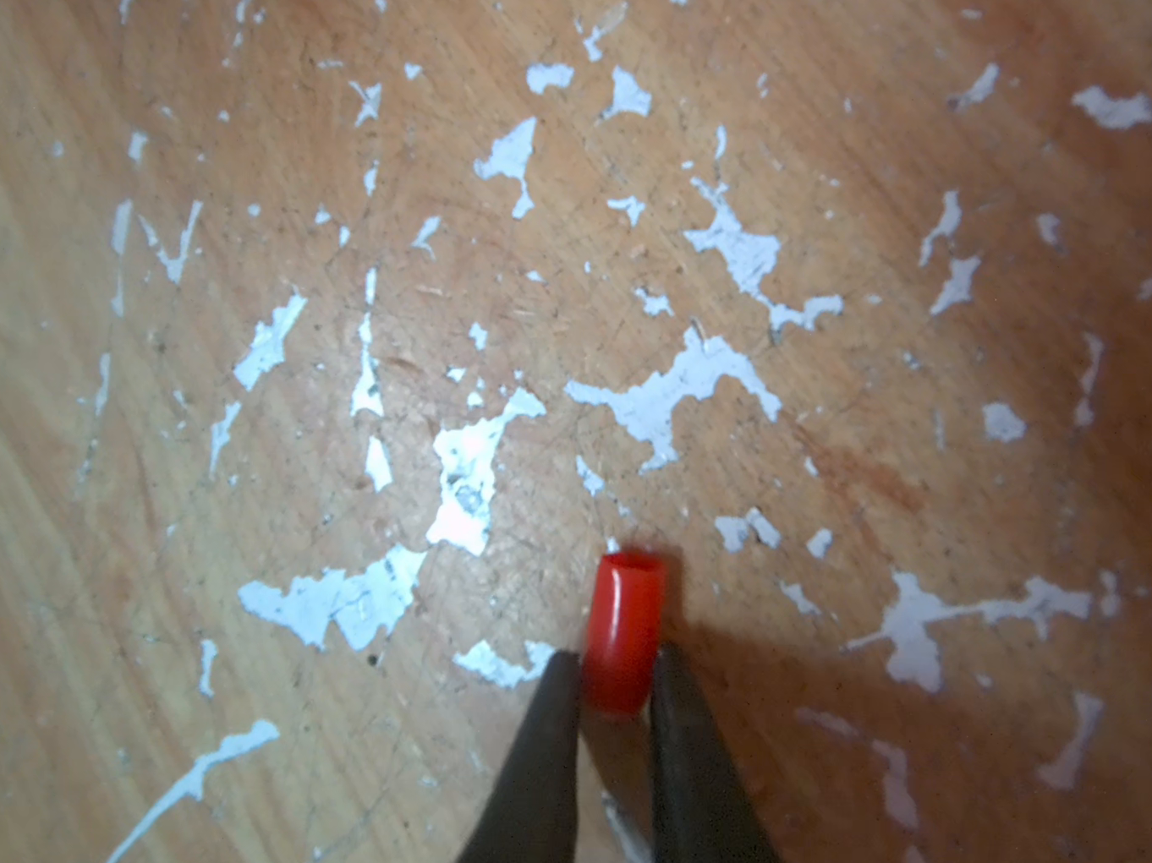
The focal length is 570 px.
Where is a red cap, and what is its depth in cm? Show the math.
Pixel: (632, 576)
Opposite edges: (587, 627), (659, 638)
Size in pixels = √((659 − 587)² + (638 − 627)²) = 73 px
Actual size ≈ 1.2 cm
Depth = focal length × actual size / size in pixels = 570 × 1.2 / 73 = 9.4 cm
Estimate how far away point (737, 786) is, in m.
0.066
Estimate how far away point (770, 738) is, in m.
0.096
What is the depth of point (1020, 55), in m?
0.094
